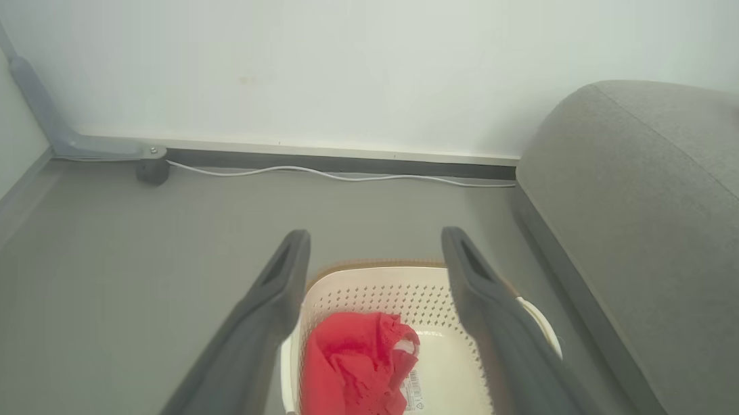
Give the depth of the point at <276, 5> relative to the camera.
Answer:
Roughly 56.2 centimeters from the viewpoint.
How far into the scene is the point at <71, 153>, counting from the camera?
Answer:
Approximately 65.7 centimeters.
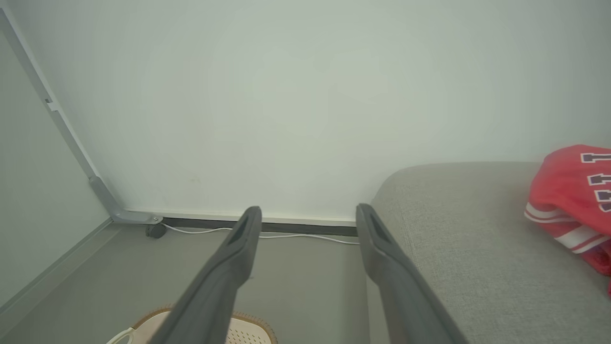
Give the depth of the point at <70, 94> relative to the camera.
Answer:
Roughly 68.1 centimeters from the viewpoint.
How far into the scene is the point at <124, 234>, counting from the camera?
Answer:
Approximately 92.4 centimeters.
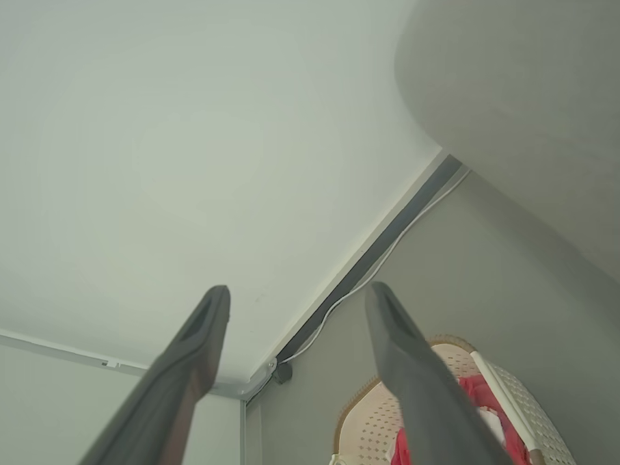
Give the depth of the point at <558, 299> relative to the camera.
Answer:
Roughly 49.3 centimeters from the viewpoint.
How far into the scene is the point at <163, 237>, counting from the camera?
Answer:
Approximately 75.3 centimeters.
